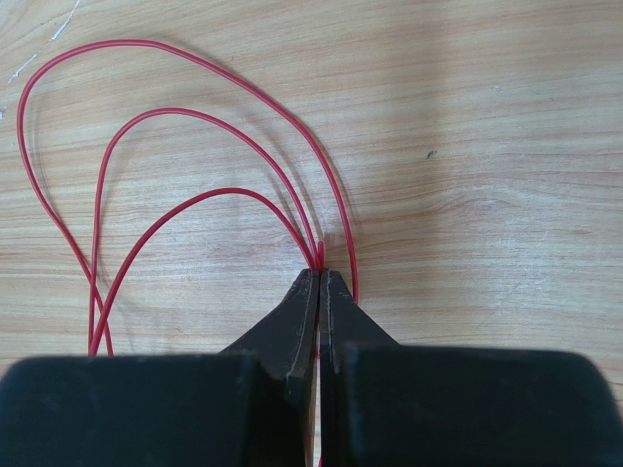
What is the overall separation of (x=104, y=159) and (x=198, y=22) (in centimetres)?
6.3

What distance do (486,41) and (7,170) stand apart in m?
0.19

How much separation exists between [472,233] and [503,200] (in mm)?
14

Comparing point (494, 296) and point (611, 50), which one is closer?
point (611, 50)

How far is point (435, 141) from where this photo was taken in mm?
128

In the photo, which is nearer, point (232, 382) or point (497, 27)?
point (232, 382)

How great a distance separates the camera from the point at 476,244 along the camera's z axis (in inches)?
5.31

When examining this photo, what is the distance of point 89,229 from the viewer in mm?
173

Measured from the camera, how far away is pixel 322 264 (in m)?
0.15

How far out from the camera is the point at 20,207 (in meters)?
0.18

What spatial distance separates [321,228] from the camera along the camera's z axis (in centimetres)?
14.7

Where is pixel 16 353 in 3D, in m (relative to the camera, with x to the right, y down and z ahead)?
(-0.147, 0.060, 0.210)

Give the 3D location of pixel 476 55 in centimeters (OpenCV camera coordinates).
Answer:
(4.7, -5.1, 11.7)

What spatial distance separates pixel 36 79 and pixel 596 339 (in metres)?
0.22

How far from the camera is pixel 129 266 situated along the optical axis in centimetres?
17.4

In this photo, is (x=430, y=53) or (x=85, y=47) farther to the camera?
(x=85, y=47)

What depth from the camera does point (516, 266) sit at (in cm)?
13.4

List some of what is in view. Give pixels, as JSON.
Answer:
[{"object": "red cable", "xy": [119, 41]}]
